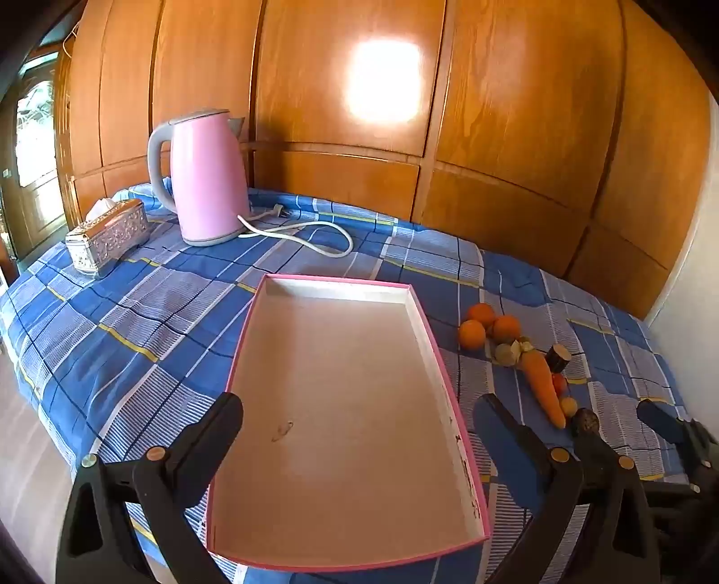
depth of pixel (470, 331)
30.9 centimeters

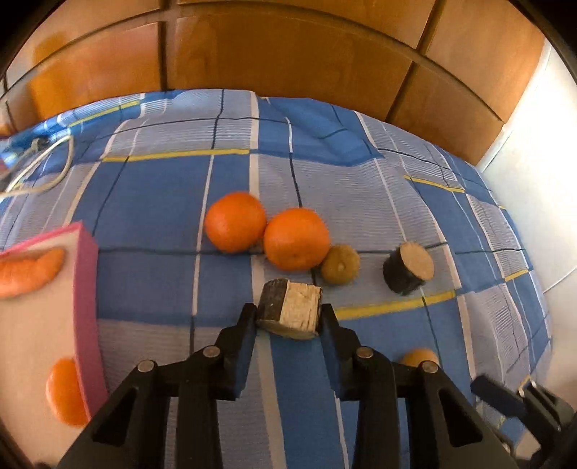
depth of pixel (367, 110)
31.8 centimeters

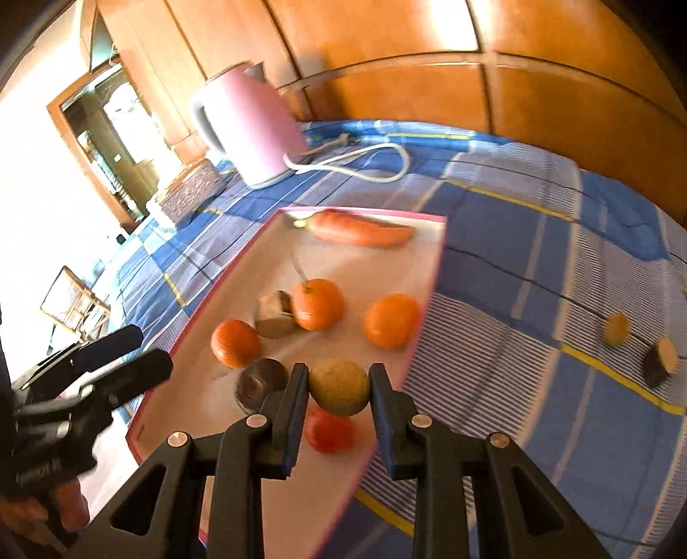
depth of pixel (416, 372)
16.7 centimeters

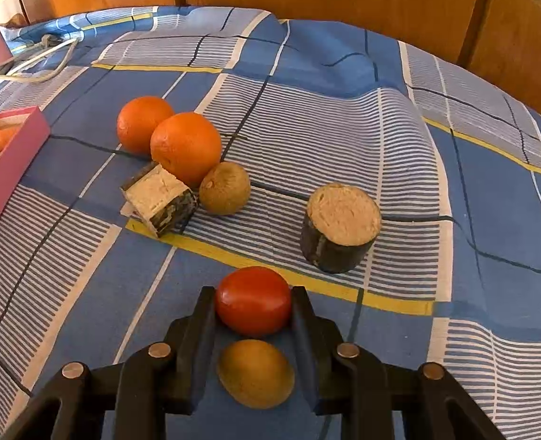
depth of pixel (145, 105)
15.4 centimeters

